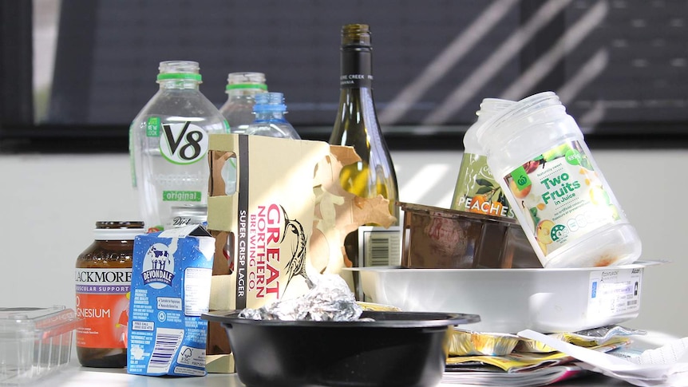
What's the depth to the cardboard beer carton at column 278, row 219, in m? 1.096 meters
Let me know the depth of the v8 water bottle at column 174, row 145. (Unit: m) 1.170 meters
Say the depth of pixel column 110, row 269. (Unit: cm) 107.5 centimeters
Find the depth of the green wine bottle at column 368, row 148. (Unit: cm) 135.5 centimeters
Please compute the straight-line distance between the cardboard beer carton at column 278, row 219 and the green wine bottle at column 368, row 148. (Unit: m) 0.285 meters
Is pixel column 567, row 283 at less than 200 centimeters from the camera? Yes
